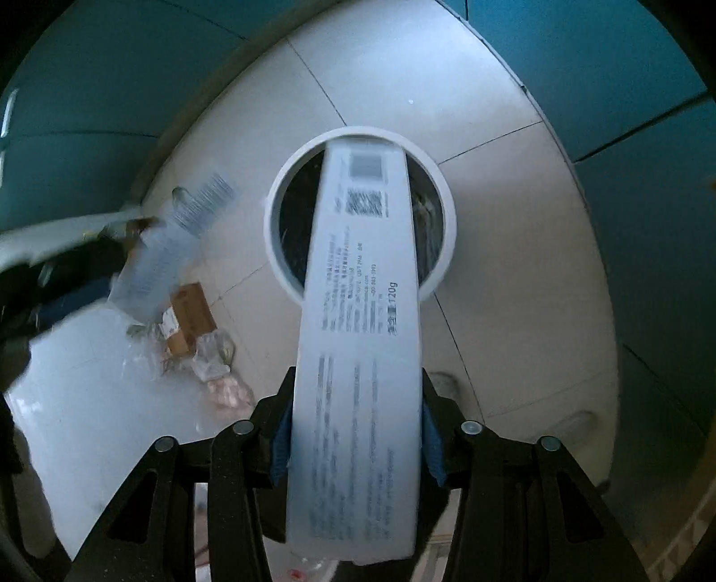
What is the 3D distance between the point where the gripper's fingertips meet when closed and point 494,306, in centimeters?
48.0

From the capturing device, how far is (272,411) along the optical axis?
84 millimetres

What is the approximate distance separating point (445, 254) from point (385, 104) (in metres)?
0.430

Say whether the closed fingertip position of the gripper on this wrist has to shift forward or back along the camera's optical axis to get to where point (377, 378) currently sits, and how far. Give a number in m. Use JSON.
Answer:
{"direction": "back", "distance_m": 0.032}

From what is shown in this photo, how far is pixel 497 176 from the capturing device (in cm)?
44.6

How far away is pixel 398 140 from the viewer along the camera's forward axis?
25.9 centimetres

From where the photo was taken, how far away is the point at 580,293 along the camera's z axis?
43.7 cm

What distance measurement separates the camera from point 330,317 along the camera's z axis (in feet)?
0.346

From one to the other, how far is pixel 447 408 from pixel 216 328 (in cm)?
89.4

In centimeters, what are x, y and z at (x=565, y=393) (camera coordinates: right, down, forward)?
(50.5, 21.7, 49.4)

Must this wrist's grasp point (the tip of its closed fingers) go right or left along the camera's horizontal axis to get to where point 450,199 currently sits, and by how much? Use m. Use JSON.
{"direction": "right", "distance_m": 0.097}

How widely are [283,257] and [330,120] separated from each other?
0.398 metres

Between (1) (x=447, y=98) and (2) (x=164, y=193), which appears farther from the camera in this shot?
(2) (x=164, y=193)

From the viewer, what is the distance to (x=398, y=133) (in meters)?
0.490

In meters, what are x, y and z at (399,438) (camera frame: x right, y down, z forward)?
(0.015, 0.048, 0.089)

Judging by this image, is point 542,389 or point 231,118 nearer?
point 542,389

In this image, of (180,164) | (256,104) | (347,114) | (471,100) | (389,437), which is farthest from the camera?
(180,164)

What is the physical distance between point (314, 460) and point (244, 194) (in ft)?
2.439

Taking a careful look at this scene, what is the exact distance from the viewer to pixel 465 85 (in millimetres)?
404

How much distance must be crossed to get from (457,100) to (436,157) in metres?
0.147

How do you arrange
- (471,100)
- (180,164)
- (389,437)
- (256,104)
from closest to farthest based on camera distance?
(389,437) → (471,100) → (256,104) → (180,164)

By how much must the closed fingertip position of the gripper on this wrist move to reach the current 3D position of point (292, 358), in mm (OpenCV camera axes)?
(-180, 117, 614)

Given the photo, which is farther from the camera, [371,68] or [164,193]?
[164,193]

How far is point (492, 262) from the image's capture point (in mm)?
497

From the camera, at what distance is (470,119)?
1.407 ft

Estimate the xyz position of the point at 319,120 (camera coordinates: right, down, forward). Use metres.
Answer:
(-0.088, -0.431, 0.539)

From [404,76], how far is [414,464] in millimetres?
665
